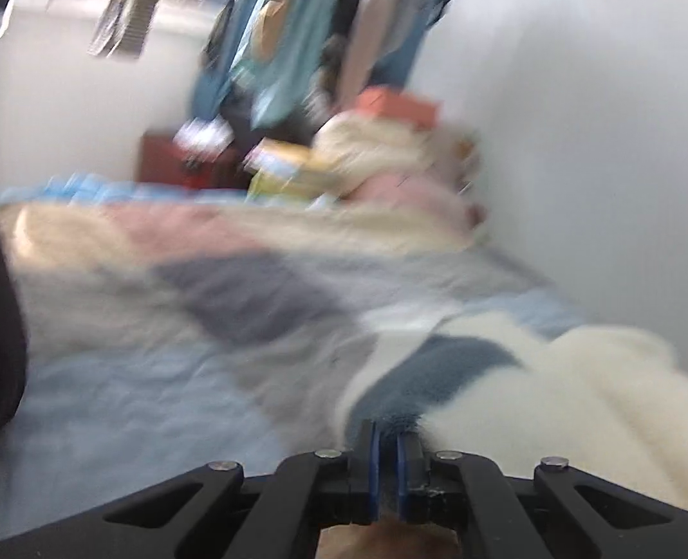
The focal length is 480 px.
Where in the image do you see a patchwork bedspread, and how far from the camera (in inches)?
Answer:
(146, 366), 15.8 inches
